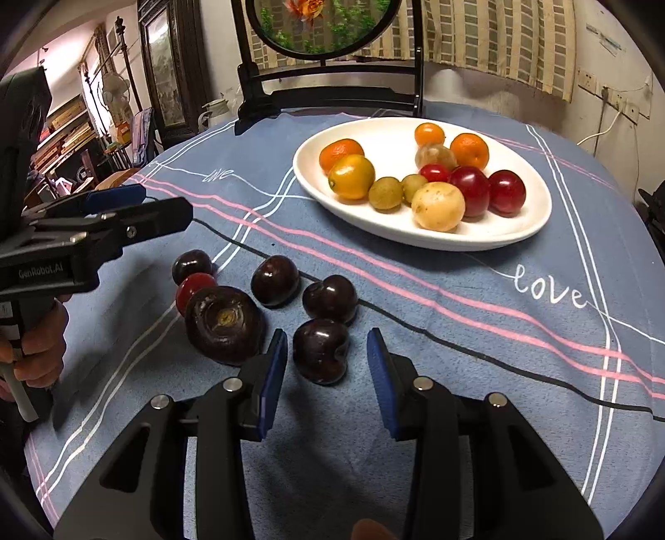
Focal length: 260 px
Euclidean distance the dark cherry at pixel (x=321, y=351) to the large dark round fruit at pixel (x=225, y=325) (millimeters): 56
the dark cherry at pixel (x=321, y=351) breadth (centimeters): 2.6
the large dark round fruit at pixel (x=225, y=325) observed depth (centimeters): 12.9
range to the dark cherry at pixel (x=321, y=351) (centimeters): 11.3
